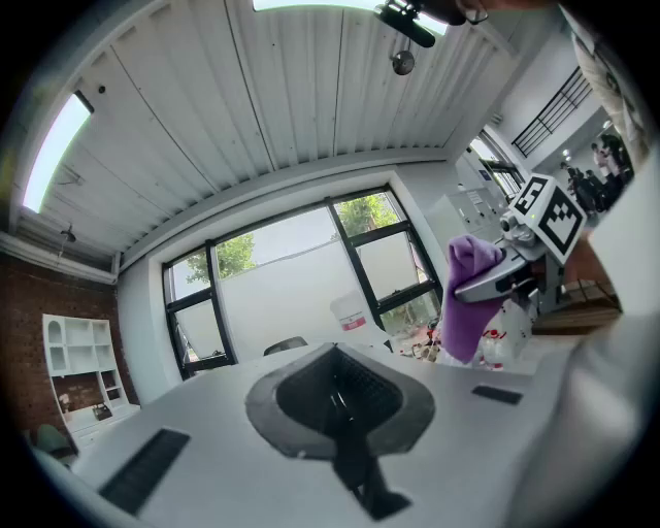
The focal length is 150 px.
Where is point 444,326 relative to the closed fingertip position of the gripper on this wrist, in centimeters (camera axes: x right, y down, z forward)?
(17.0, 4.6, 9.0)

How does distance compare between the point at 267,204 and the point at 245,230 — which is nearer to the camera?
the point at 267,204

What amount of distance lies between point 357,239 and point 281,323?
4.271ft

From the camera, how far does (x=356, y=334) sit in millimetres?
1092

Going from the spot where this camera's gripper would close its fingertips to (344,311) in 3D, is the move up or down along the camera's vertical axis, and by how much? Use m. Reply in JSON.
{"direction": "down", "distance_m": 0.326}

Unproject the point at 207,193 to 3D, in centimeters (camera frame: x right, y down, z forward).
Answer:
(-144.4, -81.5, 147.2)

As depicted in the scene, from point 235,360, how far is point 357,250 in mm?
1920

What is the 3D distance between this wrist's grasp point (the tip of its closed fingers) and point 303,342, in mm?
1041

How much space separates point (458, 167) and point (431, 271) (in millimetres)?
1939

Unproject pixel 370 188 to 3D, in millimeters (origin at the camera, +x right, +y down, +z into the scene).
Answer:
(578, -1059, 2062)

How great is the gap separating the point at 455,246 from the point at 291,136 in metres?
1.746

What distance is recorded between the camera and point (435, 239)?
153.7 cm

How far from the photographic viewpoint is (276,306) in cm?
168.5

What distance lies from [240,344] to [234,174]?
1.957m

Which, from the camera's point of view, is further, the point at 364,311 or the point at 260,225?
the point at 260,225

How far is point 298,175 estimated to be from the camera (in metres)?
1.588

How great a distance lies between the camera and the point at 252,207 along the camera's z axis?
5.310 feet

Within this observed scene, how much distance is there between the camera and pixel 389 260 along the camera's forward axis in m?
1.841

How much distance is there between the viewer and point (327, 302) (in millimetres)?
1701

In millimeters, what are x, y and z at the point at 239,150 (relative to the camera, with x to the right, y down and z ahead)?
(-872, -1085, 1185)

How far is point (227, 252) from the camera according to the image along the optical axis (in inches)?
73.26

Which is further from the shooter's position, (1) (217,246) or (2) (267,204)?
(1) (217,246)

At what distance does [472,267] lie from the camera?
15.9 centimetres

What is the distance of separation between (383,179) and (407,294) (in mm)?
1549

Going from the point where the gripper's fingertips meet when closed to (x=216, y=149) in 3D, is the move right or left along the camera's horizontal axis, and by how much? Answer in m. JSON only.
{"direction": "left", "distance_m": 1.070}
